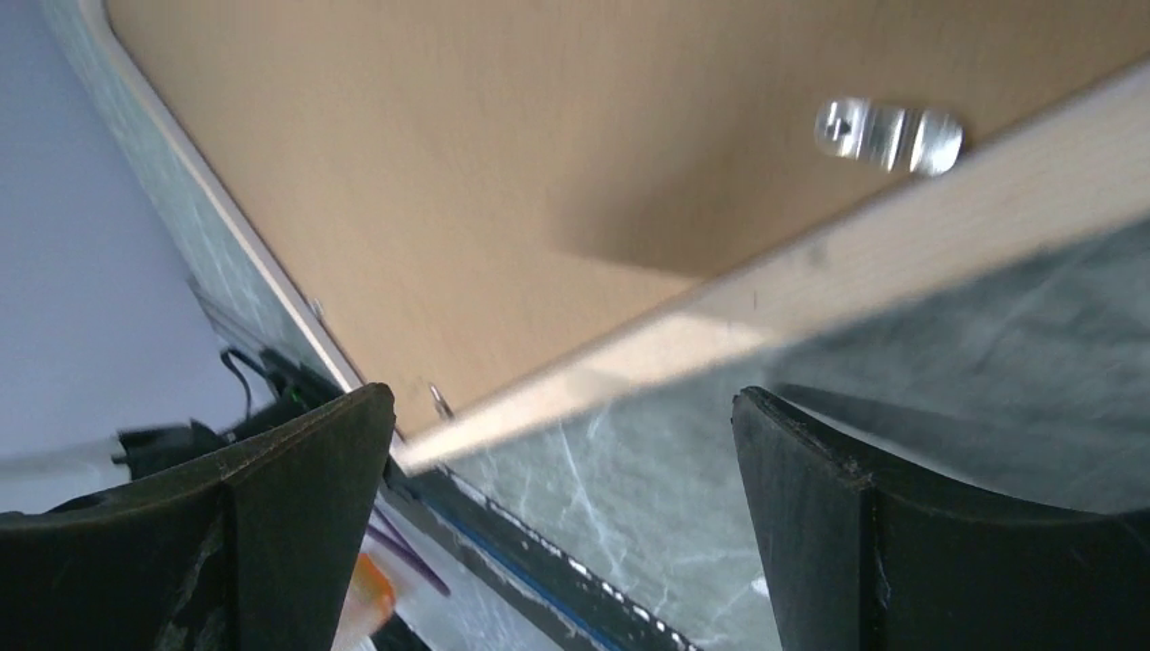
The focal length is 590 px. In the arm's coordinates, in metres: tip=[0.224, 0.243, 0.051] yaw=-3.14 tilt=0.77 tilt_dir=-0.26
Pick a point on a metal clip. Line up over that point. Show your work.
Metal clip: at (860, 128)
Going straight down, the gripper lands at: (657, 325)
Gap right in the picture ≈ 0.040 m
Gap up in the picture ≈ 0.069 m
Picture right, in the arm's axes = (cos(yaw), sin(yaw)) = (cos(-3.14), sin(-3.14)) = (-1.000, -0.002)
Picture up, in the arm's axes = (-sin(yaw), cos(yaw)) = (0.002, -1.000)
Move = gap right × picture right + gap up × picture up = 0.040 × (-1.000, -0.002) + 0.069 × (0.002, -1.000) = (-0.040, -0.069) m
New position = tip + move = (0.224, 0.243) + (-0.040, -0.069) = (0.184, 0.174) m
Distance to move = √((-0.040)² + (-0.069)²) = 0.080 m
Lined up already (within 0.02 m)? 0.080 ≥ 0.02, so no
